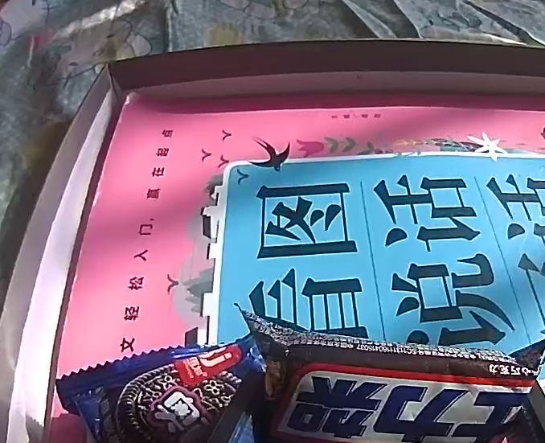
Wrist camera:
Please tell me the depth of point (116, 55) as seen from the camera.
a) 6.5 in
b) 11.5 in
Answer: b) 11.5 in
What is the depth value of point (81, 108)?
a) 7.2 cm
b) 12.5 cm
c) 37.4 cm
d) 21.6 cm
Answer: d) 21.6 cm
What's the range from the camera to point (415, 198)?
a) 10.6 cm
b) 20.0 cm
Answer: b) 20.0 cm
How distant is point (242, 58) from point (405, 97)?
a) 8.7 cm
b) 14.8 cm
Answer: a) 8.7 cm
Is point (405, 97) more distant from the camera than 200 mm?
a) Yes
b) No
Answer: a) Yes
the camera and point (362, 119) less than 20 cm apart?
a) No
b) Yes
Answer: a) No
